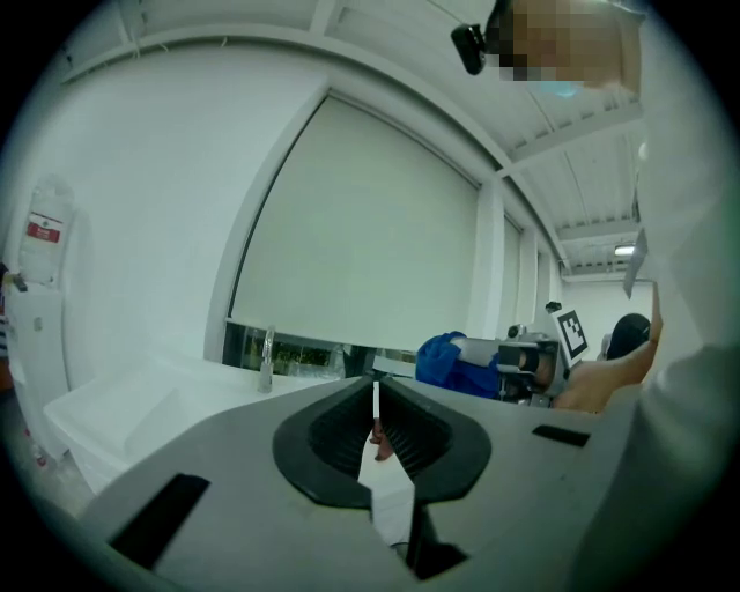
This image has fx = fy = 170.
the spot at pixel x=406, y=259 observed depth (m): 1.037
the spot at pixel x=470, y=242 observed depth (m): 1.278
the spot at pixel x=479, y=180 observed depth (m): 1.310
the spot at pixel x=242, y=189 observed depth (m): 0.557
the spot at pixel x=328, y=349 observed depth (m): 1.136
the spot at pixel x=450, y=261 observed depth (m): 1.181
